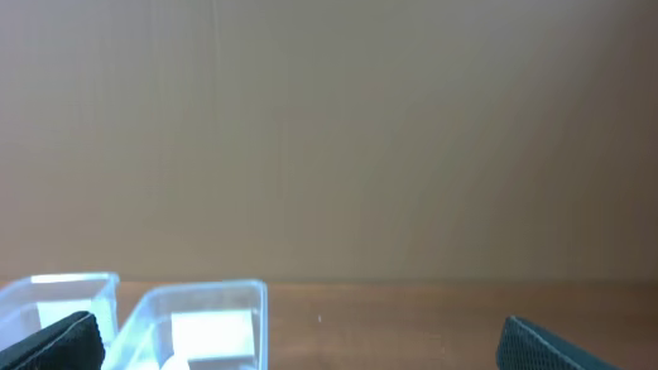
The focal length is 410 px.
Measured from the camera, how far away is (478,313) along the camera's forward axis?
1.831ft

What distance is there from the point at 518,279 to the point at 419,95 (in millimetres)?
320

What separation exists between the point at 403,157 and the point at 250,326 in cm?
31.4

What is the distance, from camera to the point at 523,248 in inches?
24.69

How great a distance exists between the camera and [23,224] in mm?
672

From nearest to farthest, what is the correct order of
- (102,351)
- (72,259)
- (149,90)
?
1. (102,351)
2. (149,90)
3. (72,259)

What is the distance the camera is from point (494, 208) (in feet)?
2.014

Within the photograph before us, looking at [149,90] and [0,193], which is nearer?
[149,90]

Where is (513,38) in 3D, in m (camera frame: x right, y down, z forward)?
(0.238, -0.190, 0.545)

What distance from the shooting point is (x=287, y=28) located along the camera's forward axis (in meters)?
0.555

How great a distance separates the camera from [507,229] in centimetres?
62.1

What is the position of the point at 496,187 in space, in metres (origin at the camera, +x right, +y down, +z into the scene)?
(0.240, 0.004, 0.605)

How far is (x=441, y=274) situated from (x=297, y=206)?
246 millimetres

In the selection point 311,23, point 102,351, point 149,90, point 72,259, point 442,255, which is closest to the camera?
point 102,351

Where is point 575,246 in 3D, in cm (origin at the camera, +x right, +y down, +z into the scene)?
(35.9, 9.0, 62.2)

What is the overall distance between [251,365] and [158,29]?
0.465 meters

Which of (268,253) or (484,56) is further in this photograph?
(268,253)

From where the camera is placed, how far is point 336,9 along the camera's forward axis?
21.47 inches

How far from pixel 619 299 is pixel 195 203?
62.6 cm

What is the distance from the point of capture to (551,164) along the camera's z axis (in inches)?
23.28

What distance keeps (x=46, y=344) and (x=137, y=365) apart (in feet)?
1.280

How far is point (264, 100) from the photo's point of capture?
0.587m

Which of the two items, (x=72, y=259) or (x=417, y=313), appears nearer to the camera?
(x=417, y=313)
